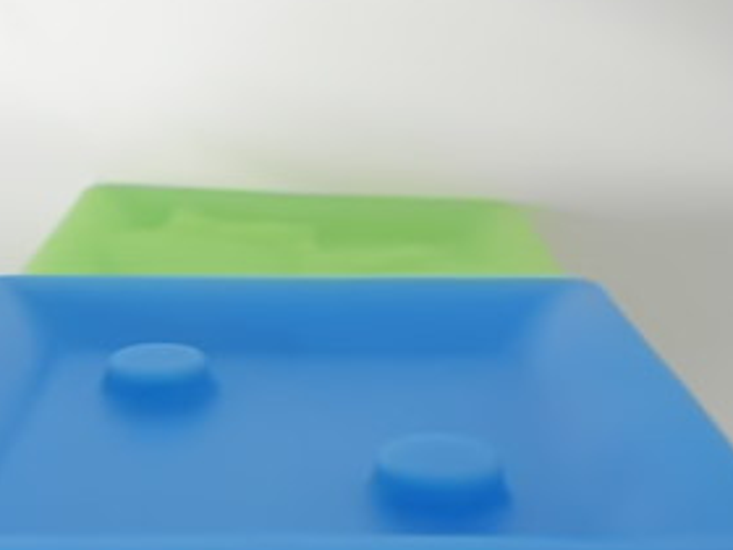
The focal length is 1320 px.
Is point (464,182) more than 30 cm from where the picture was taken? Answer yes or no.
No
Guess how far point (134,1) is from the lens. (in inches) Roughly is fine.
6 in
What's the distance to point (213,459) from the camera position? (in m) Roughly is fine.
0.08 m
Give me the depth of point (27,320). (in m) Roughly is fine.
0.10 m
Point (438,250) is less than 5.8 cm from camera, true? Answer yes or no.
No
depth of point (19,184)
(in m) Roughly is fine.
0.16 m
